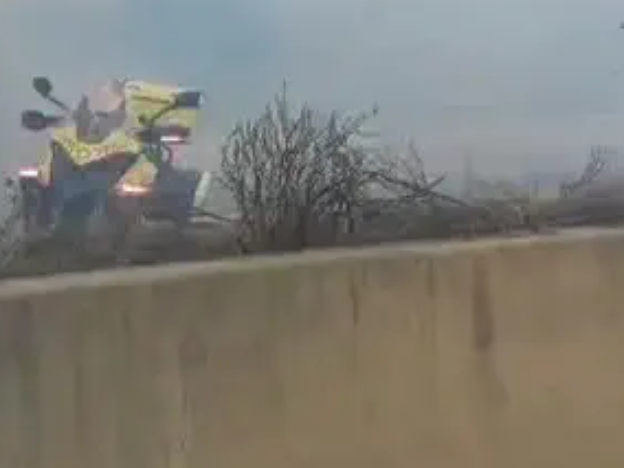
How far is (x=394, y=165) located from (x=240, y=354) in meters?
1.94

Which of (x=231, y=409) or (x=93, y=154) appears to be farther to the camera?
(x=93, y=154)

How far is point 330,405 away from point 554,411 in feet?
2.65

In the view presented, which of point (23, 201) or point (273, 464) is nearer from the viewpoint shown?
point (273, 464)

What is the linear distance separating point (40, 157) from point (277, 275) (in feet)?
10.8

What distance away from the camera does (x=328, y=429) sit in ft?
17.0

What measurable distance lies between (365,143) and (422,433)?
8.33 feet

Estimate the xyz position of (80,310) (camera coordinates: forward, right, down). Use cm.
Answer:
(498, -71, 24)

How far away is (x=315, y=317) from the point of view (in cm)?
520

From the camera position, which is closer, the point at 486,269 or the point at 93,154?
the point at 486,269

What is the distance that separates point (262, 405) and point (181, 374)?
285 millimetres

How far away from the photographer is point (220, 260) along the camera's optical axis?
5.48 metres

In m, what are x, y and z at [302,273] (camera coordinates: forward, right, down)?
(5.20, -0.03, 0.13)

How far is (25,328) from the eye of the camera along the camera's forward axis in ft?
16.2

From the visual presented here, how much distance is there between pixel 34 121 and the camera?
8.36 meters

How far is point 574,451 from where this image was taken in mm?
5409

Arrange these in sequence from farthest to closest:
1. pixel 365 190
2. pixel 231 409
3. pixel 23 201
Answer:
pixel 23 201
pixel 365 190
pixel 231 409

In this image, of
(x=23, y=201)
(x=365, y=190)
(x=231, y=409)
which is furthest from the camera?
(x=23, y=201)

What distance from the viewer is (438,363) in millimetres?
5295

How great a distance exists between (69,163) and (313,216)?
2297 mm

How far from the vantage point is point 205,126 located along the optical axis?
8.40m

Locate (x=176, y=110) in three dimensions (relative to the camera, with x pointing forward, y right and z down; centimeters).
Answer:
(851, -72, -66)

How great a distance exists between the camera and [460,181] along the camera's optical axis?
7.95 metres
